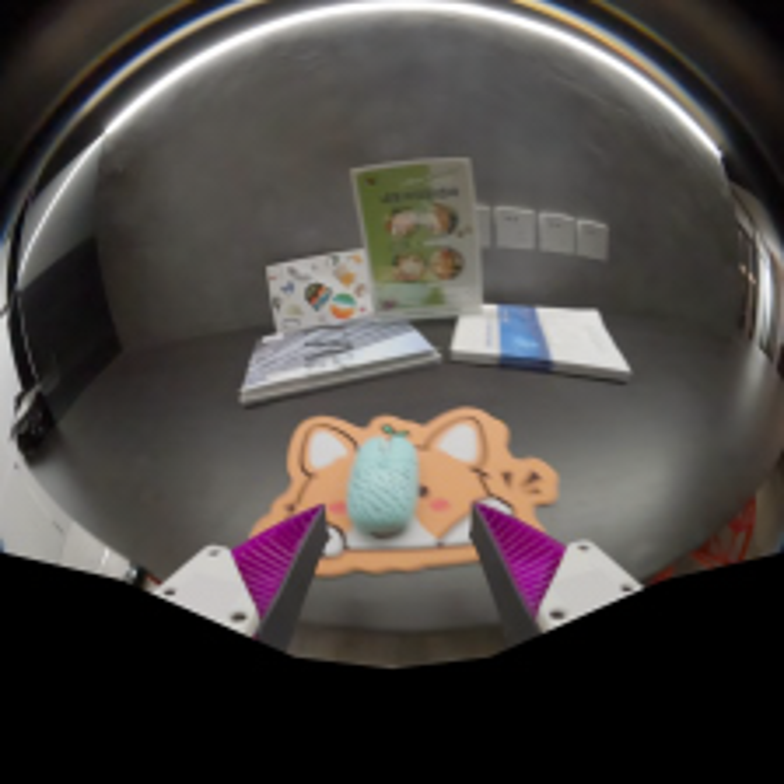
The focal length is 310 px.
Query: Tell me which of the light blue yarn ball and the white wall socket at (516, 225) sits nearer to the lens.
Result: light blue yarn ball
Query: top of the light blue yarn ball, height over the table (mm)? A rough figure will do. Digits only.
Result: 41
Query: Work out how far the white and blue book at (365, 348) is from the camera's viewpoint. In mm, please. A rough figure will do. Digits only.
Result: 496
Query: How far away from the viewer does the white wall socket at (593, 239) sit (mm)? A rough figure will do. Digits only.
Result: 519
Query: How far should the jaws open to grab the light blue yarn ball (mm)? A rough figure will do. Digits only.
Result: 51
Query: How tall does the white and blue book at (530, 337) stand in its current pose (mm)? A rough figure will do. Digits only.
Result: 32
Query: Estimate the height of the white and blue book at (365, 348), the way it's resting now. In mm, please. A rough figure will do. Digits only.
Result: 24
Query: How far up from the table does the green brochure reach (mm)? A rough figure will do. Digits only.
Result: 302
